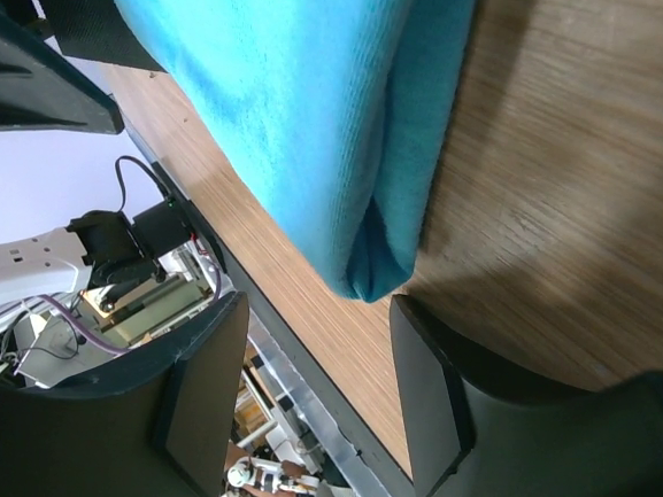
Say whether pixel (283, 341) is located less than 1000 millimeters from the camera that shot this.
Yep
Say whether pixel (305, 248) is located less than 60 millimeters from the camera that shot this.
Nope
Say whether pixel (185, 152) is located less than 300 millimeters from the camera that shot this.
Nope
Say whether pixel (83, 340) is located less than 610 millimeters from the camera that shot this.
Nope
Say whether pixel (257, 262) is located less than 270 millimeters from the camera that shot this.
Nope
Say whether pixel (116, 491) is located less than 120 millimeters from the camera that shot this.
Yep
